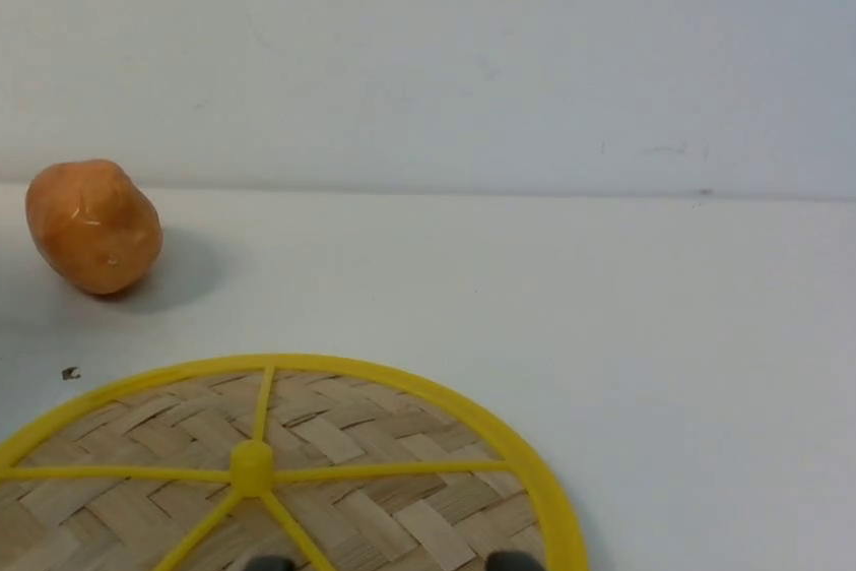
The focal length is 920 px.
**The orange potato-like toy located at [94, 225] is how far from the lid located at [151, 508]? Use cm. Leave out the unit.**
17

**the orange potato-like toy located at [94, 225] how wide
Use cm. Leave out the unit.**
7

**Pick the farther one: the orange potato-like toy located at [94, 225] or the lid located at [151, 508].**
orange potato-like toy

